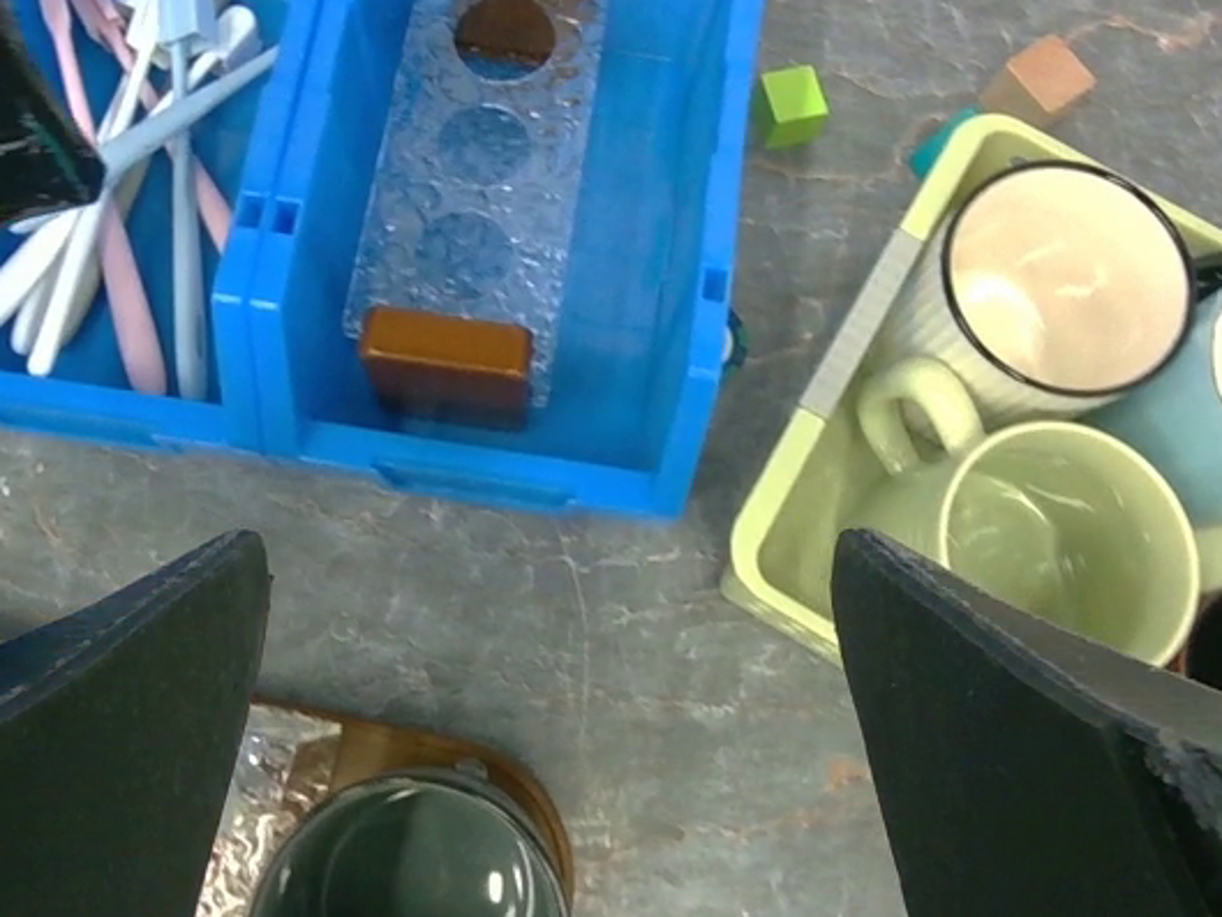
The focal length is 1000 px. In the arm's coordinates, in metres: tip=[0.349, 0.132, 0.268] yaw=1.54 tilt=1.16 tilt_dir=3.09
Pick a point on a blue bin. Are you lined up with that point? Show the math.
Blue bin: pixel (486, 460)
Spot straight below the gripper: (523, 652)
Offset right in the picture ≈ -0.016 m
Offset up in the picture ≈ 0.064 m
Picture right, in the arm's axes = (cos(yaw), sin(yaw)) = (cos(1.54), sin(1.54)) = (0.031, 1.000)
Picture up, in the arm's axes = (-sin(yaw), cos(yaw)) = (-1.000, 0.031)
Move = offset right · picture right + offset up · picture up = -0.016 · (0.031, 1.000) + 0.064 · (-1.000, 0.031) = (-0.064, -0.014) m
Goal = tip + move = (0.349, 0.132) + (-0.064, -0.014) = (0.285, 0.118) m
Distance to move = √((-0.064)² + (-0.014)²) = 0.066 m
Lined up (within 0.02 m)? 0.066 ≥ 0.02, so no
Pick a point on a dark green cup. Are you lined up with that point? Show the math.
Dark green cup: pixel (410, 892)
Spot straight below the gripper: (523, 652)
Offset right in the picture ≈ -0.038 m
Offset up in the picture ≈ -0.083 m
Picture right, in the arm's axes = (cos(yaw), sin(yaw)) = (cos(1.54), sin(1.54)) = (0.031, 1.000)
Picture up, in the arm's axes = (-sin(yaw), cos(yaw)) = (-1.000, 0.031)
Move = offset right · picture right + offset up · picture up = -0.038 · (0.031, 1.000) + (-0.083) · (-1.000, 0.031) = (0.082, -0.041) m
Goal = tip + move = (0.349, 0.132) + (0.082, -0.041) = (0.431, 0.091) m
Distance to move = √(0.082² + (-0.041)²) = 0.092 m
Lined up (within 0.02 m)? 0.092 ≥ 0.02, so no
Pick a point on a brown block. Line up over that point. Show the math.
Brown block: pixel (444, 363)
Spot straight below the gripper: (523, 652)
Offset right in the picture ≈ -0.030 m
Offset up in the picture ≈ 0.091 m
Picture right, in the arm's axes = (cos(yaw), sin(yaw)) = (cos(1.54), sin(1.54)) = (0.031, 1.000)
Picture up, in the arm's axes = (-sin(yaw), cos(yaw)) = (-1.000, 0.031)
Move = offset right · picture right + offset up · picture up = -0.030 · (0.031, 1.000) + 0.091 · (-1.000, 0.031) = (-0.092, -0.027) m
Goal = tip + move = (0.349, 0.132) + (-0.092, -0.027) = (0.257, 0.105) m
Distance to move = √((-0.092)² + (-0.027)²) = 0.096 m
Lined up to begin with (within 0.02 m)? 0.096 ≥ 0.02, so no
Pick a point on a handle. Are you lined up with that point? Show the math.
Handle: pixel (920, 384)
Spot straight below the gripper: (523, 652)
Offset right in the picture ≈ 0.138 m
Offset up in the picture ≈ 0.089 m
Picture right, in the arm's axes = (cos(yaw), sin(yaw)) = (cos(1.54), sin(1.54)) = (0.031, 1.000)
Picture up, in the arm's axes = (-sin(yaw), cos(yaw)) = (-1.000, 0.031)
Move = offset right · picture right + offset up · picture up = 0.138 · (0.031, 1.000) + 0.089 · (-1.000, 0.031) = (-0.085, 0.141) m
Goal = tip + move = (0.349, 0.132) + (-0.085, 0.141) = (0.264, 0.273) m
Distance to move = √((-0.085)² + 0.141²) = 0.165 m
Lined up (within 0.02 m)? 0.165 ≥ 0.02, so no
